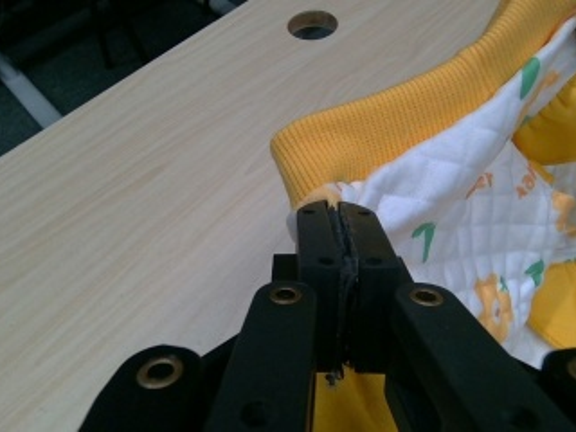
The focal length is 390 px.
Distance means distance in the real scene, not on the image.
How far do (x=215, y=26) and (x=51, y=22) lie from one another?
5.150ft

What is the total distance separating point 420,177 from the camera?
0.099 m

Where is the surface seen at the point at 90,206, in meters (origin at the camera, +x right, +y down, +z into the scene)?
(-0.144, -0.007, 0.290)

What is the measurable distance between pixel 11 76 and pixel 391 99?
163.7 cm

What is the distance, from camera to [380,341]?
0.078m

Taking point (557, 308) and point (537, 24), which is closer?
point (537, 24)

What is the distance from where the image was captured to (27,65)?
1440 millimetres

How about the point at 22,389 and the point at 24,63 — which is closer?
the point at 22,389

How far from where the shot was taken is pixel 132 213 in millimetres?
284

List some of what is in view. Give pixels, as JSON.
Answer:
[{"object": "ribbed band", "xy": [386, 126]}]

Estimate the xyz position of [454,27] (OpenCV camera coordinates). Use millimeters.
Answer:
(159, -180, 366)

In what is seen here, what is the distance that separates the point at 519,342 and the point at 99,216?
0.923 ft

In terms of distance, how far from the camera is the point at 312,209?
9.5 cm

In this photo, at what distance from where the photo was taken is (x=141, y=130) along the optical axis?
1.073 feet

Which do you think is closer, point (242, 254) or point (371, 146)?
point (371, 146)

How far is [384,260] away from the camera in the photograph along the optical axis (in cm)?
7.8

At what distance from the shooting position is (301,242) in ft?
0.279

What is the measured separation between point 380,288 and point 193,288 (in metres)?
0.192
